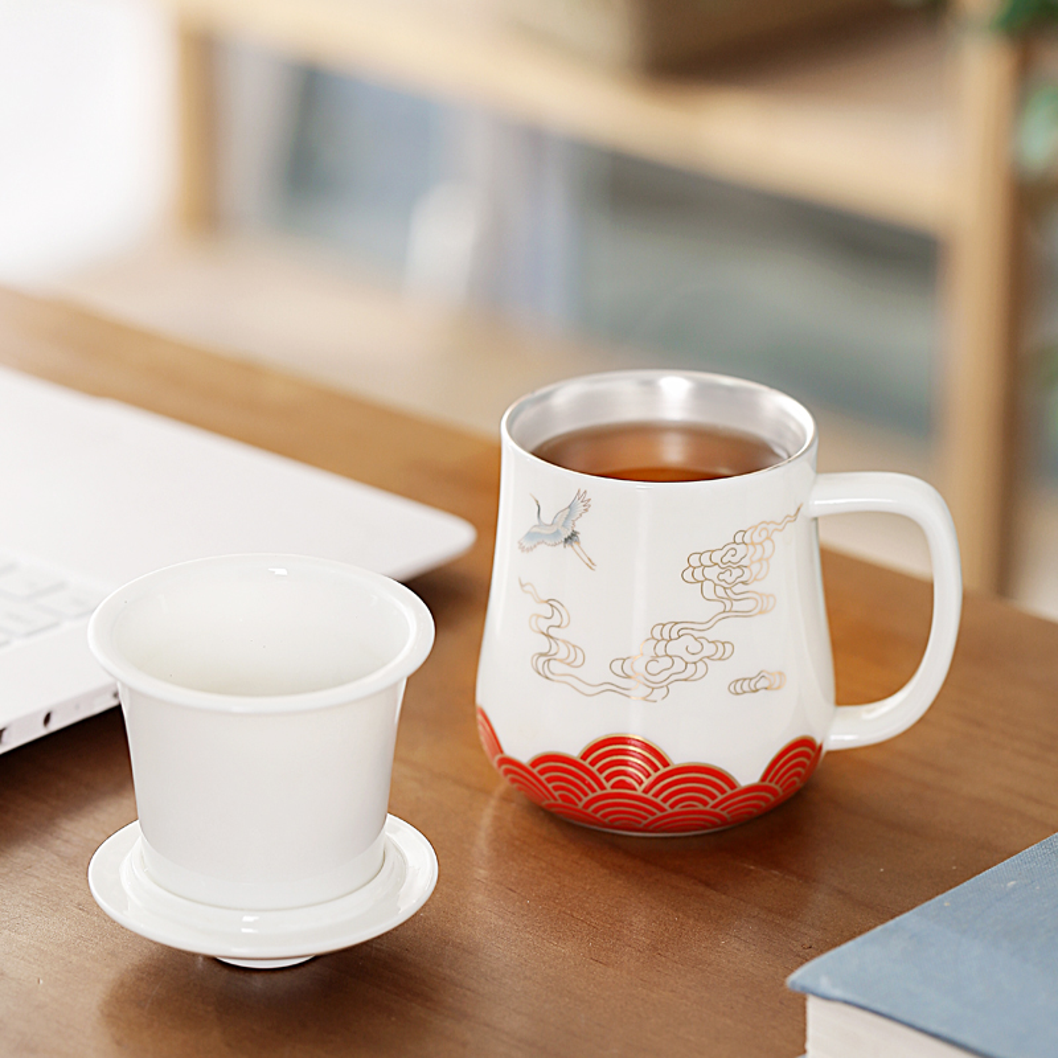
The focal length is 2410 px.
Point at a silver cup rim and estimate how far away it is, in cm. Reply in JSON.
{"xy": [661, 378], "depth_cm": 66.2}
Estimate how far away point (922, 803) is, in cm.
67.4
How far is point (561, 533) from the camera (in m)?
0.614
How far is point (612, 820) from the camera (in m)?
0.640
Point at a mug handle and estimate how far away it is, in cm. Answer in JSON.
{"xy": [944, 597], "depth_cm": 63.0}
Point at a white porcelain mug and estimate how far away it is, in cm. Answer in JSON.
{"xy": [680, 612], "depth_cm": 61.2}
